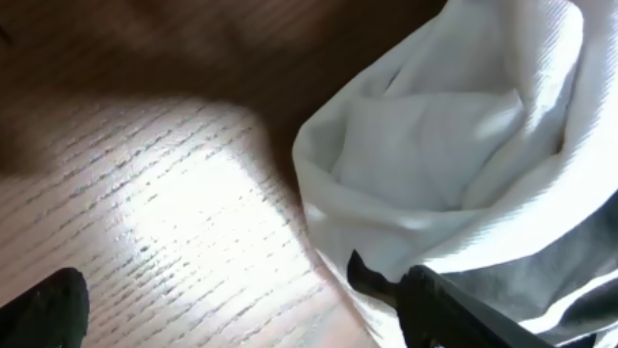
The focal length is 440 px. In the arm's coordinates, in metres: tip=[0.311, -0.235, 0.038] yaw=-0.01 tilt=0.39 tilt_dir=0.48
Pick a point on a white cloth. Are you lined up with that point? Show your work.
White cloth: at (484, 135)
Going straight down, the gripper lands at: (191, 201)
Offset right in the image ≈ 0.062 m
Offset up in the image ≈ 0.031 m
Image right, in the arm's axes = (cos(yaw), sin(yaw)) = (cos(-0.01), sin(-0.01)) = (1.000, -0.010)
Image up, in the arm's axes = (-sin(yaw), cos(yaw)) = (0.010, 1.000)
Move = offset right · image right + offset up · image up = 0.062 · (1.000, -0.010) + 0.031 · (0.010, 1.000) = (0.062, 0.030) m
New position = tip + move = (0.311, -0.235) + (0.062, 0.030) = (0.373, -0.205) m
Length of the move = √(0.062² + 0.030²) = 0.069 m
Lined up (within 0.02 m)? 0.069 ≥ 0.02, so no
